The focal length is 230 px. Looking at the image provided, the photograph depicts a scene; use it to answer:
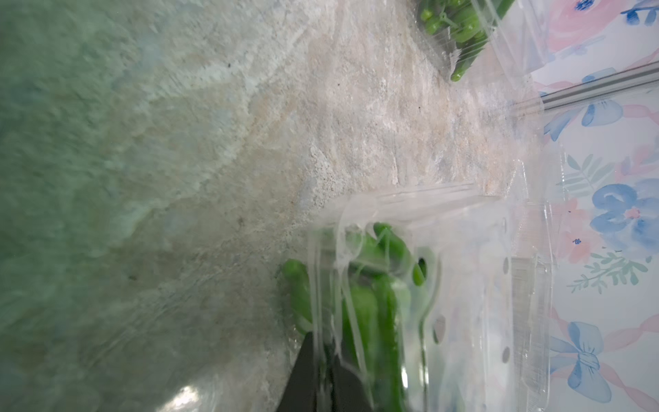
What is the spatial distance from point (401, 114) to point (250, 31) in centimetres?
12.6

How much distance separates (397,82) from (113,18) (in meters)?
0.173

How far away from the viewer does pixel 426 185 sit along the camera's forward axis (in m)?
0.212

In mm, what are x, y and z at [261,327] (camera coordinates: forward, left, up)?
(114, 31, -54)

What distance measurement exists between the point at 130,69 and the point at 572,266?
2.646 feet

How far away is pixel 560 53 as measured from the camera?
47.6 cm

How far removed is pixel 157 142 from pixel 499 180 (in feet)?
1.338

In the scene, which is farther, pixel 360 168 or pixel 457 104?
pixel 457 104

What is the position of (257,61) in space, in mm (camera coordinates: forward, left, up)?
(115, 34, 69)

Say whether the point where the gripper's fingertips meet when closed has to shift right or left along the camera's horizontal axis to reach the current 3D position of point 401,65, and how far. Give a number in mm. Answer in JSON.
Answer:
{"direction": "right", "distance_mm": 63}

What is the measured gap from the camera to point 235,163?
10.7cm

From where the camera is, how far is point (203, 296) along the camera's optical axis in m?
0.099

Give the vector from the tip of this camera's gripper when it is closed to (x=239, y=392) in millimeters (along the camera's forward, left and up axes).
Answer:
(12, 40, -29)

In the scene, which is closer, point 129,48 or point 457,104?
point 129,48

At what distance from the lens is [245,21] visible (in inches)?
4.38

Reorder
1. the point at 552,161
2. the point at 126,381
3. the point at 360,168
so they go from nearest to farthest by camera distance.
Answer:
the point at 126,381, the point at 360,168, the point at 552,161

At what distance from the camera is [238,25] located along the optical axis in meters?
0.109

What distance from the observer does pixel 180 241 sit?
0.308 feet

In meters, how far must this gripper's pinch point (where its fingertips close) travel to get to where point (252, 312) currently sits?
0.039

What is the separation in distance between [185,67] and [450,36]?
0.743ft

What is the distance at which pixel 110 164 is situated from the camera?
0.081 m

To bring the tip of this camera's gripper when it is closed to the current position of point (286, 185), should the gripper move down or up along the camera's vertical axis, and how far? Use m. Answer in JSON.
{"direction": "up", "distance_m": 0.062}

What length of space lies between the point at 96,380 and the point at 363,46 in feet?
0.694

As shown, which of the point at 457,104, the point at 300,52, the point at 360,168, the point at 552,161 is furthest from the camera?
the point at 552,161

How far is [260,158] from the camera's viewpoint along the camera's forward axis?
115 mm

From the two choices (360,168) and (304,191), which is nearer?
(304,191)

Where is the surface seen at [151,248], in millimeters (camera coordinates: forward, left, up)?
(88, 66, -14)
